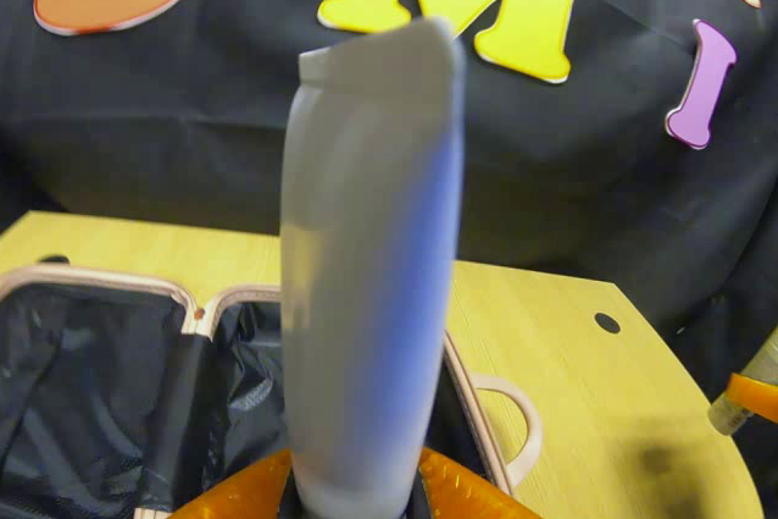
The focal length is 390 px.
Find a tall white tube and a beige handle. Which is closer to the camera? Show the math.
Tall white tube: at (370, 280), depth ≈ 6.6 cm
Beige handle: at (510, 426), depth ≈ 34.8 cm
Compare the depths: 6.6 < 34.8
Closer: tall white tube
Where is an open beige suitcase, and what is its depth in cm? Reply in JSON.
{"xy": [71, 408], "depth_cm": 20.5}
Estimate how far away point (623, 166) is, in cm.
49.5
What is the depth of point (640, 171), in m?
0.50
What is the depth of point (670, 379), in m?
0.46
